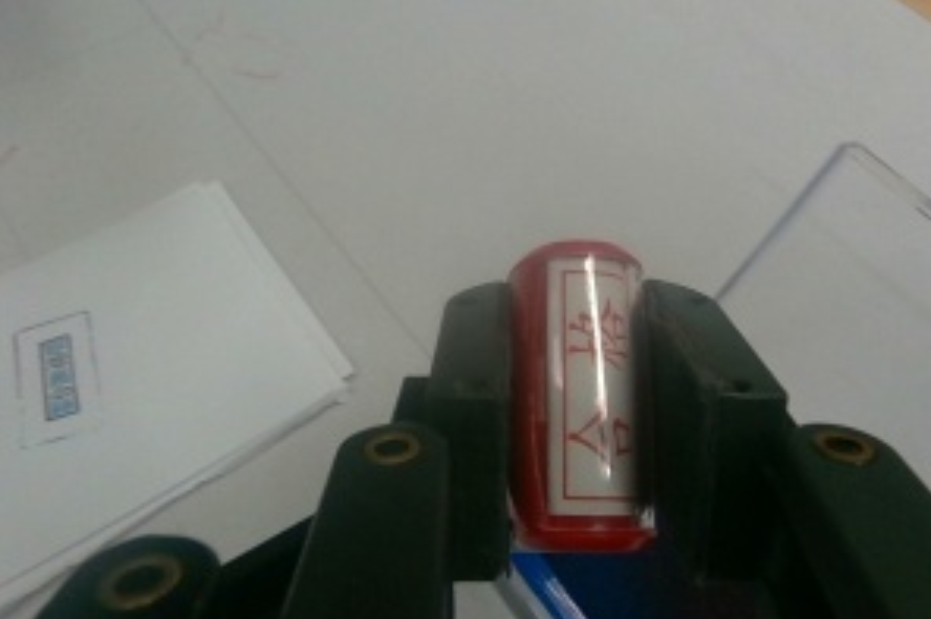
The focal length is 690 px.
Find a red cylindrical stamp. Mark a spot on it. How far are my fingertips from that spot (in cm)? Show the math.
Where the fingertips would meet: at (568, 340), depth ≈ 11.2 cm
Red cylindrical stamp: at (574, 281), depth ≈ 9.4 cm
Ahead = object depth - fingertip depth = 9.4 - 11.2 = -1.8 cm
Right of the fingertips ≈ -0.1 cm
Down from the fingertips ≈ -0.9 cm
Total distance = √(ahead² + right² + down²) = √((-1.8)² + (-0.1)² + (-0.9)²) = 2.0 cm
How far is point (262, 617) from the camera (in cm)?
6.4
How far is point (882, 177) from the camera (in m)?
0.281
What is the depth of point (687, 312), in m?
0.091
